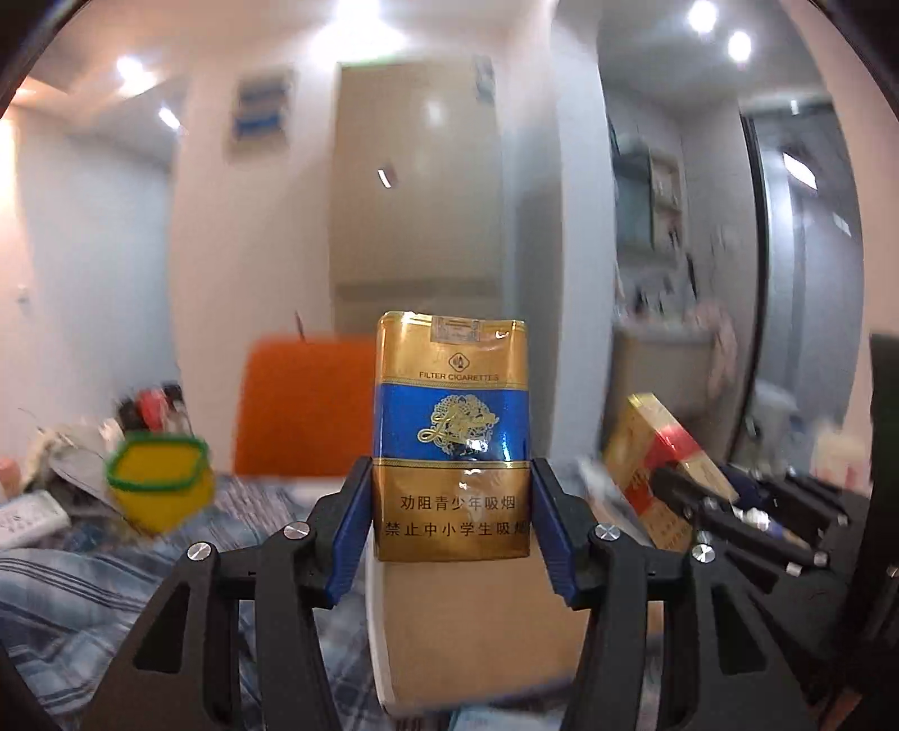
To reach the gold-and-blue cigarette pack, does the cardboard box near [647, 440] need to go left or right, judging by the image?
left
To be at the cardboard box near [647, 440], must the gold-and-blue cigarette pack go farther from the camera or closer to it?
farther
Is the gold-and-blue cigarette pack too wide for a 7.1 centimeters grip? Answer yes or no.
No
